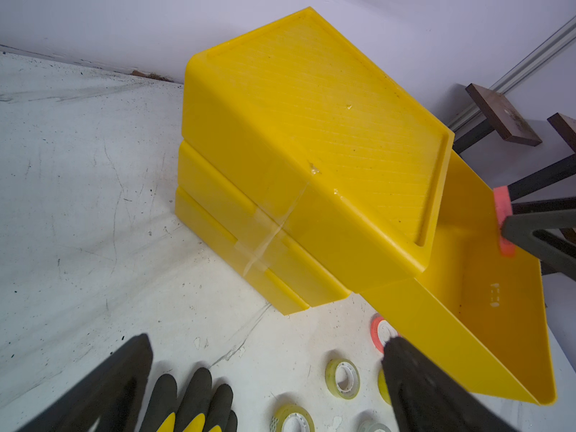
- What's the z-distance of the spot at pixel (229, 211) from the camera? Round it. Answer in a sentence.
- Seen from the camera, the spot at pixel (229, 211) lies at a depth of 23 cm.
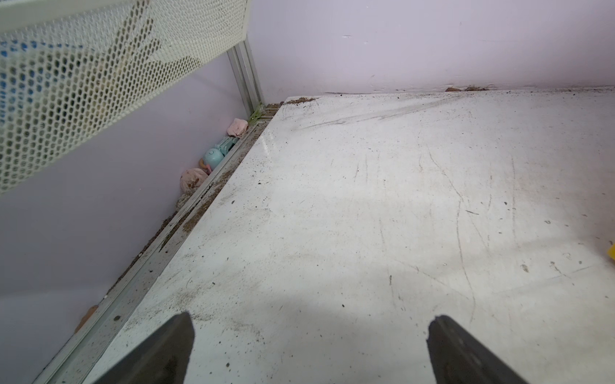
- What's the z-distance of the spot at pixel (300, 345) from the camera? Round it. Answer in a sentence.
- Seen from the camera, the spot at pixel (300, 345) lies at a depth of 17 cm.
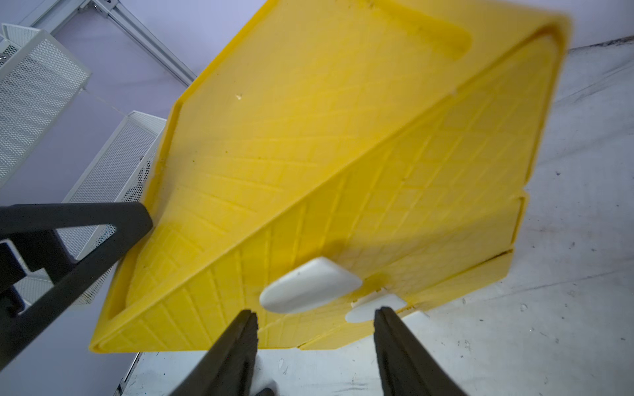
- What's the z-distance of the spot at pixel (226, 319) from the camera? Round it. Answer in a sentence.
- Seen from the camera, the spot at pixel (226, 319) lies at a depth of 10 cm.
